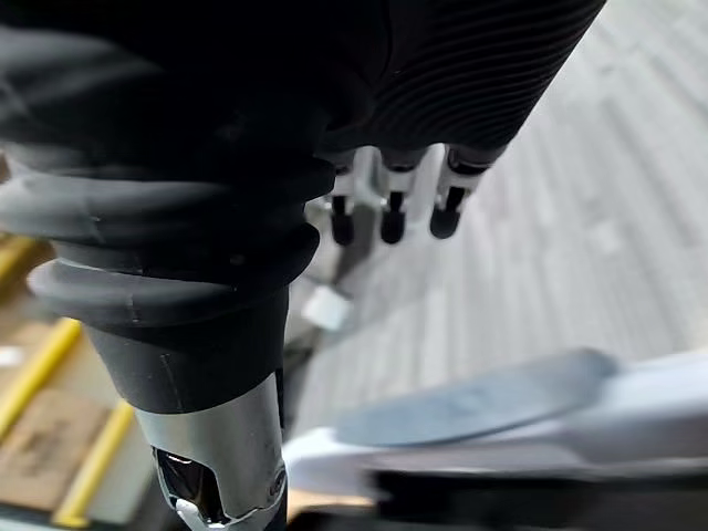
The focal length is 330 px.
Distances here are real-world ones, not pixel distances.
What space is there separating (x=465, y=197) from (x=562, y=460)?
0.363ft

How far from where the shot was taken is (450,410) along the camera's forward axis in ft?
0.503

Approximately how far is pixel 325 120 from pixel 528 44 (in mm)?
43

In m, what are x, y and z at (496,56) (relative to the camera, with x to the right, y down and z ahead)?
(0.030, -0.044, 0.066)

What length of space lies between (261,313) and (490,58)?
71 millimetres

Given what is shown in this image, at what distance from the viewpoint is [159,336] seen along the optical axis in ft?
0.213

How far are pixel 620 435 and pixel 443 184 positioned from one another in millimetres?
113

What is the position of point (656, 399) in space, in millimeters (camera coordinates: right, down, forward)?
(100, 39, 106)

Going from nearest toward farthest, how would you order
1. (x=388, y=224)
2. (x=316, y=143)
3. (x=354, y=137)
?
(x=316, y=143)
(x=354, y=137)
(x=388, y=224)

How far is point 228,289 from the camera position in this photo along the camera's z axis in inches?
2.42

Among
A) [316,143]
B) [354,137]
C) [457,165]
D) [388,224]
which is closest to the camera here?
[316,143]

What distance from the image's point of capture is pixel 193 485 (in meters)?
0.086

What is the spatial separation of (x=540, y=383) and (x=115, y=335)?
14.2 cm

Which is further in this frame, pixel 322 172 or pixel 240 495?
pixel 240 495

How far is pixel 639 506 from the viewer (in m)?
0.103

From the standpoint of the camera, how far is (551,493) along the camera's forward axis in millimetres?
113

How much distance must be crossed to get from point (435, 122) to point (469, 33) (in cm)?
2.2

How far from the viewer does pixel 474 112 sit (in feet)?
0.263

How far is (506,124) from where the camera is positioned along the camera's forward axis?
8.7 cm

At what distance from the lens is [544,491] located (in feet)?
0.377

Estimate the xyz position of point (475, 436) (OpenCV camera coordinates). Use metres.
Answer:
(0.054, 0.065, 0.138)

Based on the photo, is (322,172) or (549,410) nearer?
(322,172)

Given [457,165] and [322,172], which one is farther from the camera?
[457,165]
